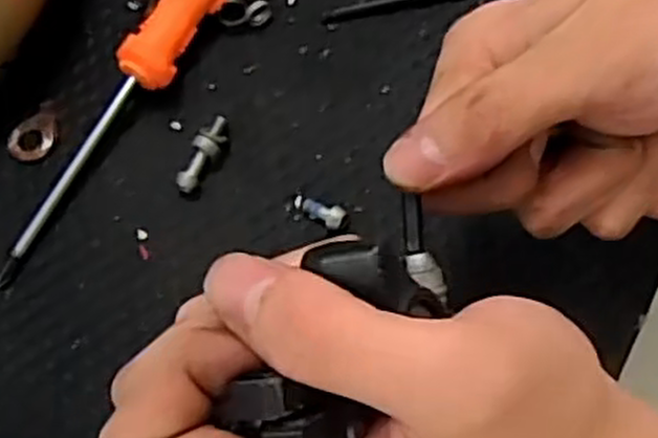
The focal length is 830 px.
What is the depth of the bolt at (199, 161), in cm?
32.8
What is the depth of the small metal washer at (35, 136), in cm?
33.3
